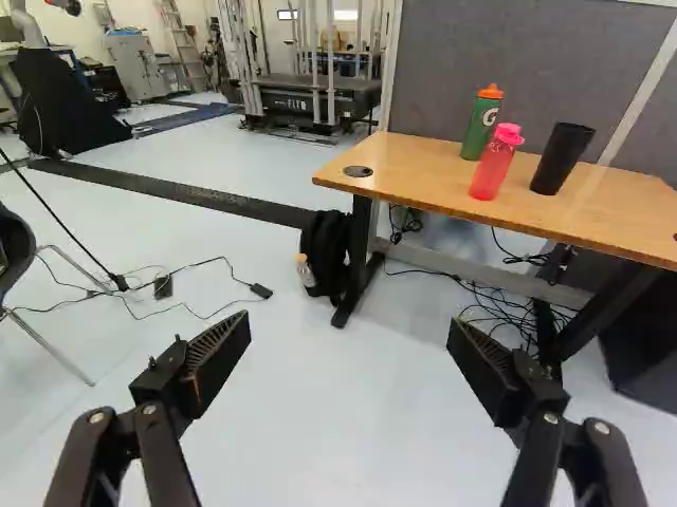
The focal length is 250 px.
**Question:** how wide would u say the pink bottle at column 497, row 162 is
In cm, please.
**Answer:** 7.2

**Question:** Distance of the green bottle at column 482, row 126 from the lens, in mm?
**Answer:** 812

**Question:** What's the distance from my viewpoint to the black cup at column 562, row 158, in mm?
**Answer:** 631

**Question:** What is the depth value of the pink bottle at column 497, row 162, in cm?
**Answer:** 59.5

